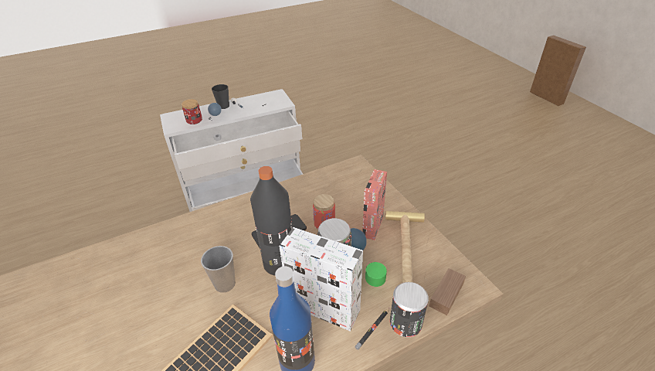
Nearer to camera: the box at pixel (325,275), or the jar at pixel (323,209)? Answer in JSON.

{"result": "box"}

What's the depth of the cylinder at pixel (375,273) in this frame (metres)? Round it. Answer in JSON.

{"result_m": 0.99}

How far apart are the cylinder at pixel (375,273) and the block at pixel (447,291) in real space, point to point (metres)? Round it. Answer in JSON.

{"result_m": 0.17}

